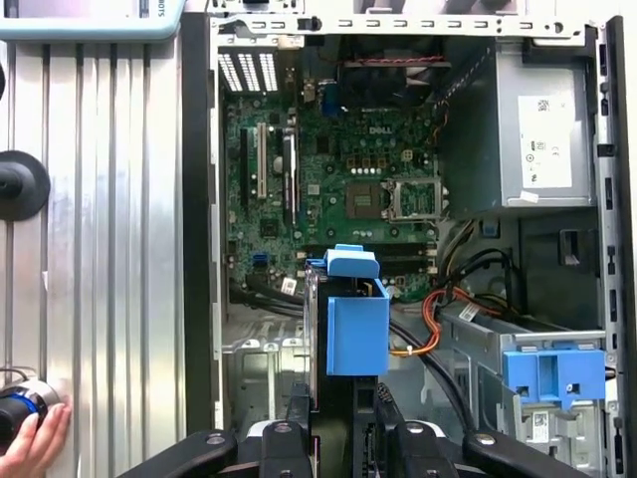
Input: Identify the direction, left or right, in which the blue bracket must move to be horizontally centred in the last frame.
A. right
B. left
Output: B
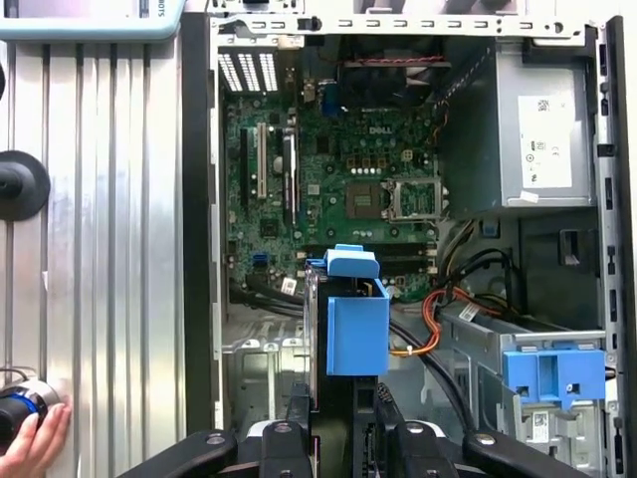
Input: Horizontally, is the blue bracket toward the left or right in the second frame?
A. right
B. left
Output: A
